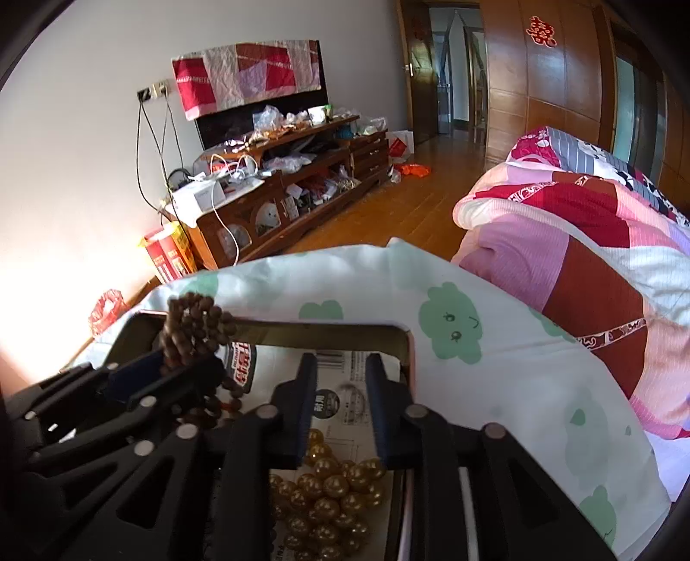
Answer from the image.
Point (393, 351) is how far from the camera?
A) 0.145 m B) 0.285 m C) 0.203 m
A
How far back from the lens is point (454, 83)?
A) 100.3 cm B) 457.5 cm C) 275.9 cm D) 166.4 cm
C
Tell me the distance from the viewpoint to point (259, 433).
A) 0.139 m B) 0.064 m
B
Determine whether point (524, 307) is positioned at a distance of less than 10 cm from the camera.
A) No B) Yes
A
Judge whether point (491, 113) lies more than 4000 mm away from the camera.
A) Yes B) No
B
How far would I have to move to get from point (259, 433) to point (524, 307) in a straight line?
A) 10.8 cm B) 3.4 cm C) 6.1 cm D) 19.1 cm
D
